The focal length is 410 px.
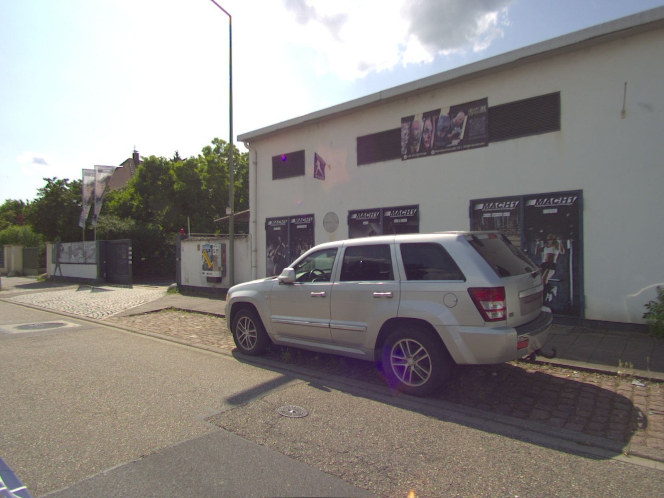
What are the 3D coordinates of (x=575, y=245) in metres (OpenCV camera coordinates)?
(3.96, -0.06, 6.93)

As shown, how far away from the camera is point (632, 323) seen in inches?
258

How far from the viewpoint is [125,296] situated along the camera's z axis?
13961 mm

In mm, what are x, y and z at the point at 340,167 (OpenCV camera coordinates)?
(192, -1916, 9974)

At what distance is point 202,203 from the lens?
22426mm

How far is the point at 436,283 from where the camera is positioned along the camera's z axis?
4.29 meters

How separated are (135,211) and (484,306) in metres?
22.3

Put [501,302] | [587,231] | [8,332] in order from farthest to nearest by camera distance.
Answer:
[8,332], [587,231], [501,302]

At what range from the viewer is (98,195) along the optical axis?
19.6 m

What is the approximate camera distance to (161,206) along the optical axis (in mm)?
21710

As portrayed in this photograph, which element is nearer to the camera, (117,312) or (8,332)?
(8,332)

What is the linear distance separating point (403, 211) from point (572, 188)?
10.2ft

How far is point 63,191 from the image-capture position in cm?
2202

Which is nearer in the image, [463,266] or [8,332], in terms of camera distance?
[463,266]

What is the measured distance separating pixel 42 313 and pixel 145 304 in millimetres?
2817

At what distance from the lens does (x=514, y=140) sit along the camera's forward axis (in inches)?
297

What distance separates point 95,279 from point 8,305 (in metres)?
5.54

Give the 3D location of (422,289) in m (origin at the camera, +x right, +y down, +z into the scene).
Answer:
(0.94, 0.40, 4.34)

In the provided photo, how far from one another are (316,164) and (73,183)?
19122 millimetres

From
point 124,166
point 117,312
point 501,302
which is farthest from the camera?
point 124,166

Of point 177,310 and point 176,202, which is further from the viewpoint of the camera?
point 176,202

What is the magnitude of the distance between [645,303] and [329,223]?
6214 mm

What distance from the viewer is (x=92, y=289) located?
56.2 feet
